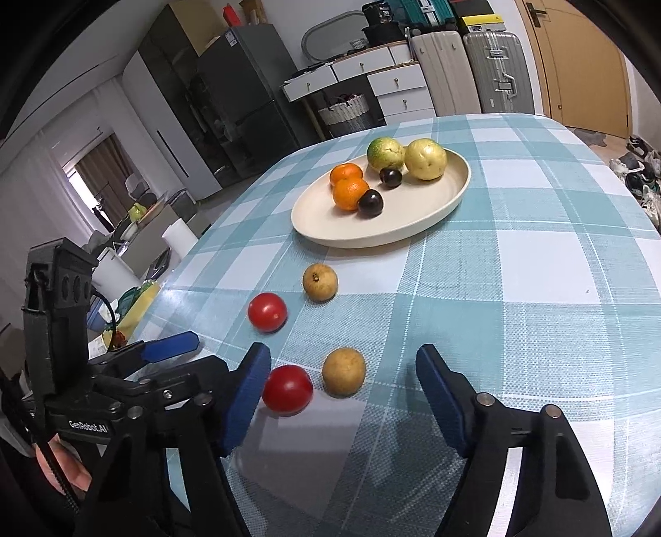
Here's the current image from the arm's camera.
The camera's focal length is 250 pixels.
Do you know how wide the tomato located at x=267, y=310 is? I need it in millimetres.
32 millimetres
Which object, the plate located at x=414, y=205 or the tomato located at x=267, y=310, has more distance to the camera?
the plate
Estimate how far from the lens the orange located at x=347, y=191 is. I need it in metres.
0.257 metres
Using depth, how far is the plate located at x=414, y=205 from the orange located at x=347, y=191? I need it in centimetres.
7.2 centimetres
